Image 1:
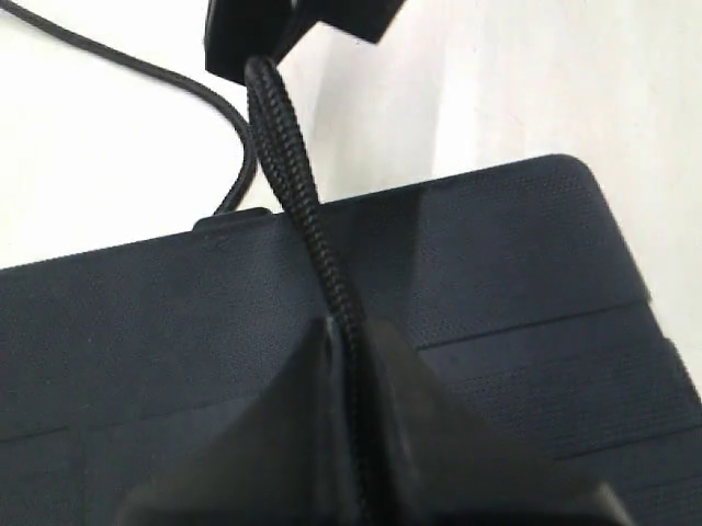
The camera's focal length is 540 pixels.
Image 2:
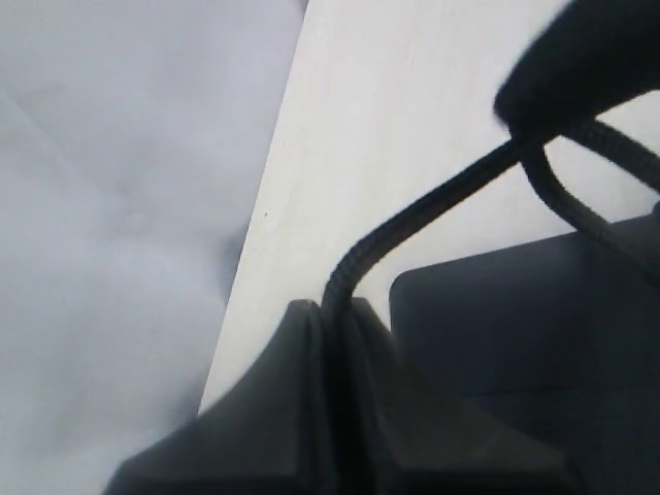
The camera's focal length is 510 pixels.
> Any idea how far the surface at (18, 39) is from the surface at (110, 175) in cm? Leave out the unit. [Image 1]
12.6
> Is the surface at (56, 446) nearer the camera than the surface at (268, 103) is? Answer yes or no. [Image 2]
yes
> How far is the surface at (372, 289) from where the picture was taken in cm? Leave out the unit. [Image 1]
17.6
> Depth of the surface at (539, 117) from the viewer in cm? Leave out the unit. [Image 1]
27.0
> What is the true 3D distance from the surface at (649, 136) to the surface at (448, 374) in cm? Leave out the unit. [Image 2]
16.2
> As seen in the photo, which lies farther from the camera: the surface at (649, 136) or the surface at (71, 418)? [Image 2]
surface at (71, 418)
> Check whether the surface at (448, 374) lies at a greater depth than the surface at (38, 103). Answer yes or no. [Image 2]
no
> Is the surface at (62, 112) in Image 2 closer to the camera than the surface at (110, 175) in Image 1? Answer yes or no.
no
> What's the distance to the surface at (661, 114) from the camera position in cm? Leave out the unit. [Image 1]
26.3
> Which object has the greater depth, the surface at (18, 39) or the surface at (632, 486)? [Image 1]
surface at (18, 39)
